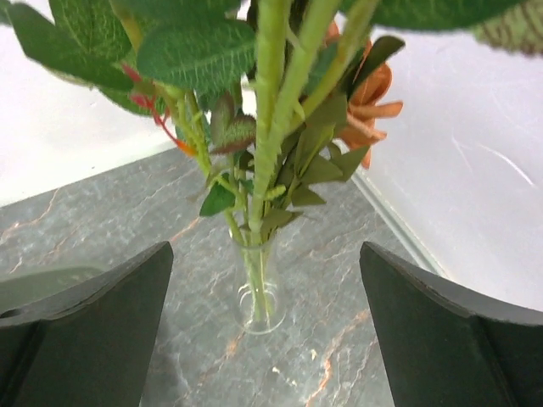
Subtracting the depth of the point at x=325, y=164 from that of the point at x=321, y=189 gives three hundred seventy-three millimetres.
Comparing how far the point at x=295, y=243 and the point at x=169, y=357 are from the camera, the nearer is the point at x=169, y=357.
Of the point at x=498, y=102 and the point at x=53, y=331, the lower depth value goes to the point at x=53, y=331.
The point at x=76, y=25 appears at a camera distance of one hundred one millimetres.
